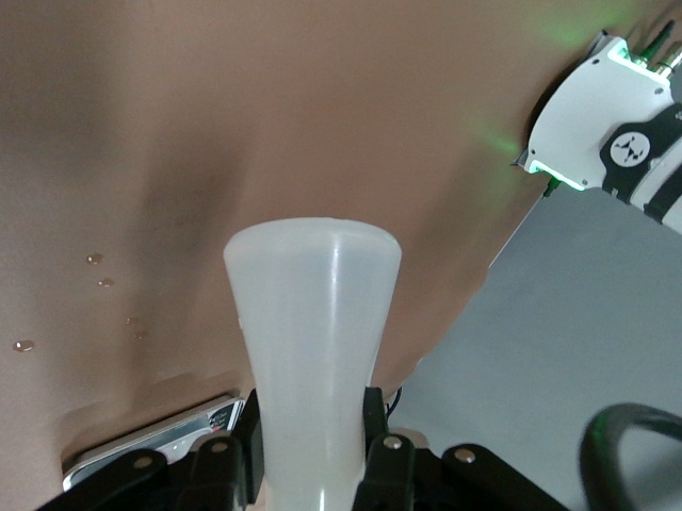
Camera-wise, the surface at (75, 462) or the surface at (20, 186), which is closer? The surface at (20, 186).
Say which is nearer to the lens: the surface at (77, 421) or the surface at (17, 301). The surface at (17, 301).
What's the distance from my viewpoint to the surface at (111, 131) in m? 0.239 m.
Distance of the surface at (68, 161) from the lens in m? 0.236 m.
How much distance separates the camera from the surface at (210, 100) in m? 0.262 m.
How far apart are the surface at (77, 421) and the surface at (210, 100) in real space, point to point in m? 0.340 m.
